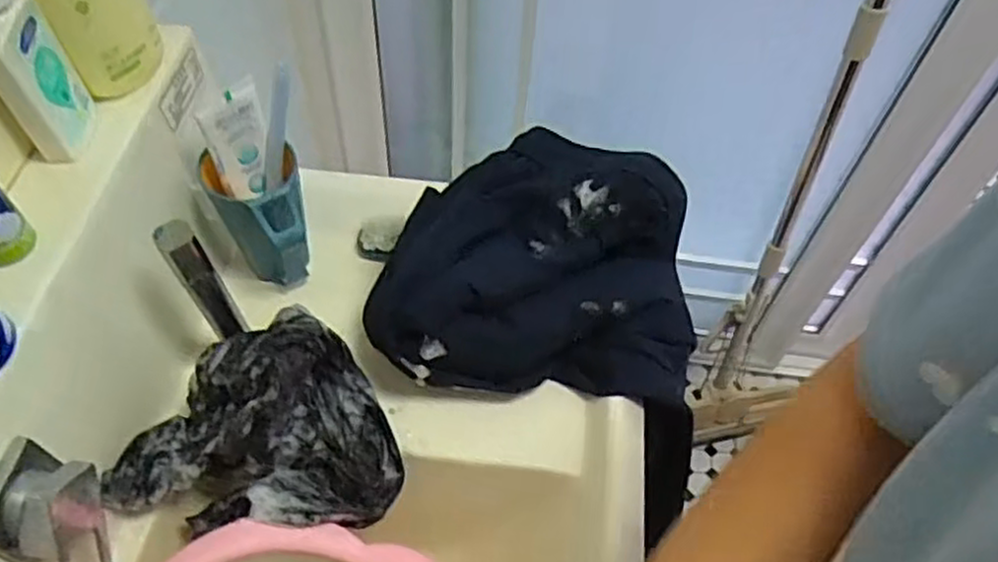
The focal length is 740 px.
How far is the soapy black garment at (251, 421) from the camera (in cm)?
53.7
